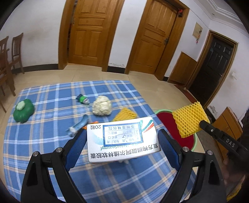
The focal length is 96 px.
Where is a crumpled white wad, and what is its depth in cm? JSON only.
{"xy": [102, 107], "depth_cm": 26.0}
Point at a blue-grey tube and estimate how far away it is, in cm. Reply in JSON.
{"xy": [79, 125], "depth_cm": 23.0}
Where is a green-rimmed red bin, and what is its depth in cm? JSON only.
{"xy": [190, 141], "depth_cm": 32.9}
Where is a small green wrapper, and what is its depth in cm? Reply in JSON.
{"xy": [82, 100], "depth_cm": 29.5}
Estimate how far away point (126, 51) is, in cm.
155.9
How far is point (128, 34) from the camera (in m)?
1.333
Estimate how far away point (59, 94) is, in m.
0.301
